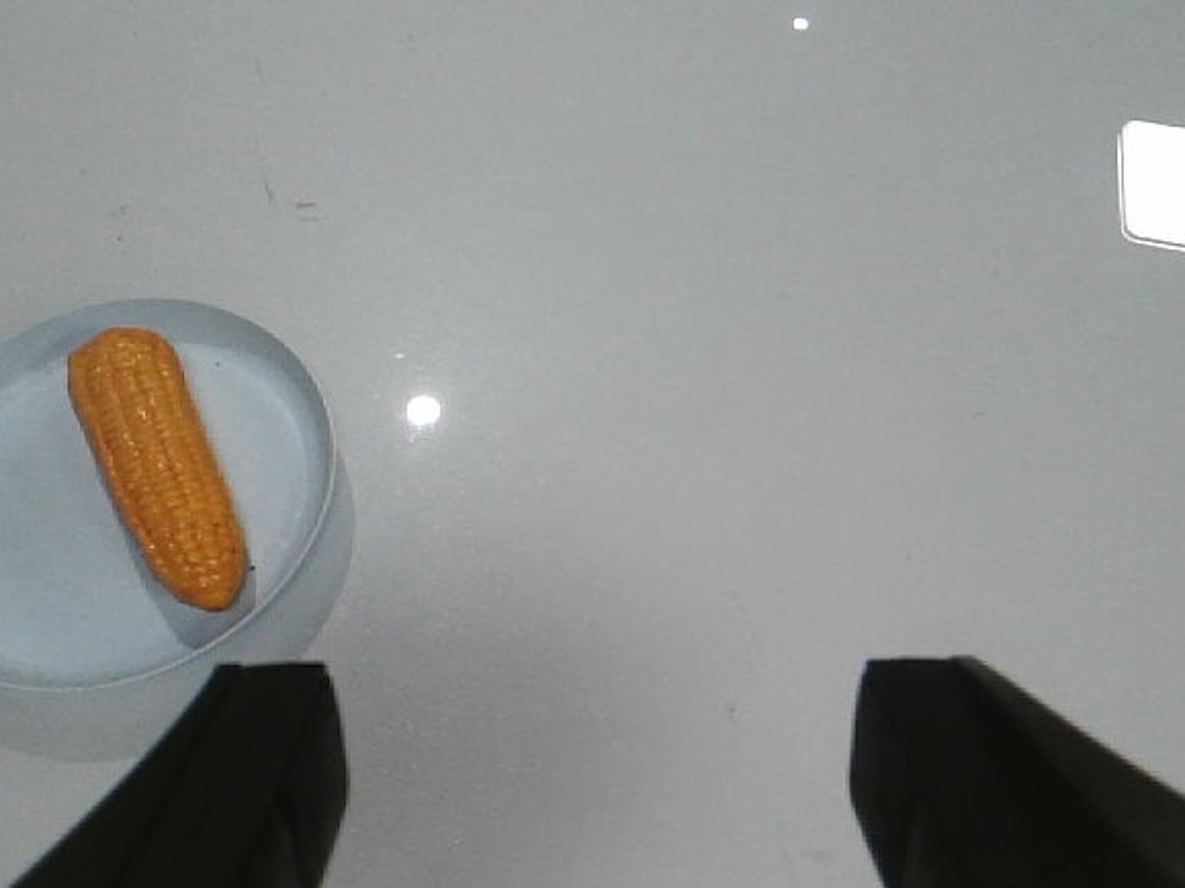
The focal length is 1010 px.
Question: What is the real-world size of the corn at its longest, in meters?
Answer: That's around 0.129 m.

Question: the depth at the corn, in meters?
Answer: Around 0.415 m.

